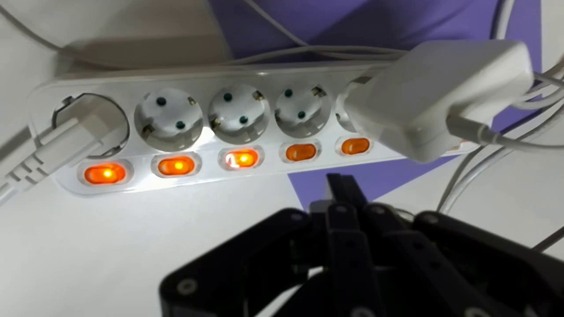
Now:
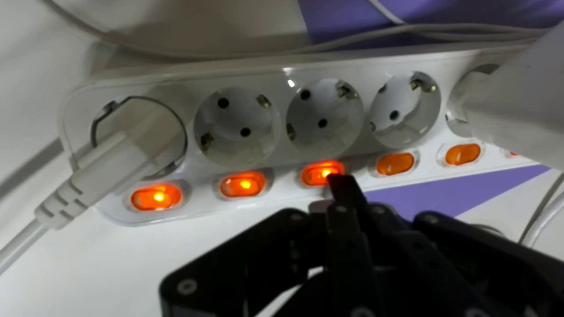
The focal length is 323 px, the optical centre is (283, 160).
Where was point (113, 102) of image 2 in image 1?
[70, 97]
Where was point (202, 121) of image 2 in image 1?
[143, 115]
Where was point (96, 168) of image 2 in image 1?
[55, 144]
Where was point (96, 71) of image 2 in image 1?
[57, 75]
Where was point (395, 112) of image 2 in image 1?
[303, 113]
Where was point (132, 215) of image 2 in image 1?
[85, 188]
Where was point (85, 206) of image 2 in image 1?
[46, 173]
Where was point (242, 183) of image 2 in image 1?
[176, 164]
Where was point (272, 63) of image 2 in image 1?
[197, 72]
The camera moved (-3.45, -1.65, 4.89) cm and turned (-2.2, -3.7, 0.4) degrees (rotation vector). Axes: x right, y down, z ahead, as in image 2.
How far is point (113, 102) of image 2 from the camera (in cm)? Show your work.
Match in image 1: (70, 97)
Lens distortion: small
Corrected for the turn = (70, 97) rotated by (2.2, 3.7, -0.4) degrees = (97, 88)
Parallax in x = 97 − 113 = -16 px
Pixels from centre = 97 − 283 = -186 px
Depth = (focal length × move right − pixels from centre × move ahead) / parallax = (323 × (-3.45) − (-186) × 4.89) / (-16) = (-1114.35 − (-909.54)) / (-16) = -204.81 / (-16) = 12.8 cm
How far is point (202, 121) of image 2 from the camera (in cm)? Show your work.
Match in image 1: (143, 115)
Lens distortion: small
Corrected for the turn = (143, 115) rotated by (2.2, 3.7, -0.4) degrees = (166, 104)
Parallax in x = 166 − 202 = -36 px
Pixels from centre = 166 − 283 = -117 px
Depth = (focal length × move right − pixels from centre × move ahead) / parallax = (323 × (-3.45) − (-117) × 4.89) / (-36) = (-1114.35 − (-572.13)) / (-36) = -542.22 / (-36) = 15.1 cm
